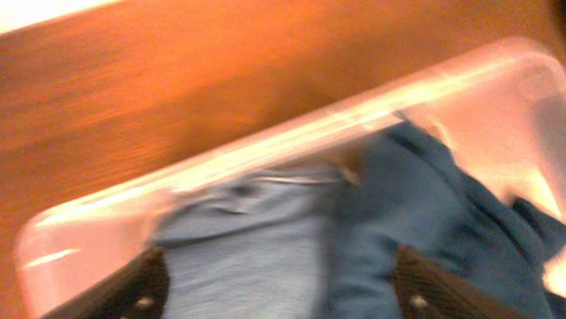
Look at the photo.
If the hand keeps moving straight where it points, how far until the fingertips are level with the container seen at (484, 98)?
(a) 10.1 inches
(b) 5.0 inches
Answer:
a
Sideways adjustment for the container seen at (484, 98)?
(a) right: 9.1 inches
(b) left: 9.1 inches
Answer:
a
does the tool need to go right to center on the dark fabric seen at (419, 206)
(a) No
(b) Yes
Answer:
b
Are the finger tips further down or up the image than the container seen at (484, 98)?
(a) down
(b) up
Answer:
a
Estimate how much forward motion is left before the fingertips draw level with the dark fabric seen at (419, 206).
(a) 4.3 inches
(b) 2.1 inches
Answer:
a
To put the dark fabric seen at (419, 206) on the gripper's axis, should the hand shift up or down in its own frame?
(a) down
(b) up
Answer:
a
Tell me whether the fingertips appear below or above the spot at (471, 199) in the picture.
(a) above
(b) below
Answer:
b
